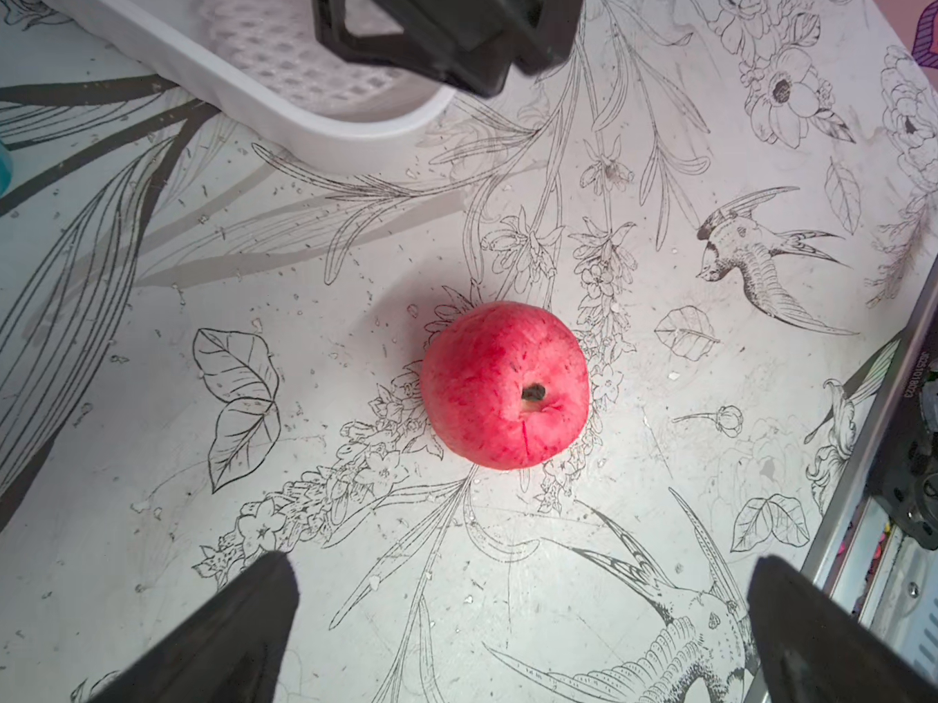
Operator: How should I move, left or right, to get my gripper in line with the white tray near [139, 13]?
Options: left | right
Robot: left
Operator: How far across, left or right, is the small red apple from the jaws?
Robot: 0.9 cm left.
Operator: How far should the end effector advance along its axis to be level with the white tray?
Options: 21.1 cm | 12.3 cm | 7.2 cm | 4.2 cm
Robot: 12.3 cm
Operator: would 6 cm of forward travel leave the gripper short of the small red apple
Options: No | Yes
Robot: Yes
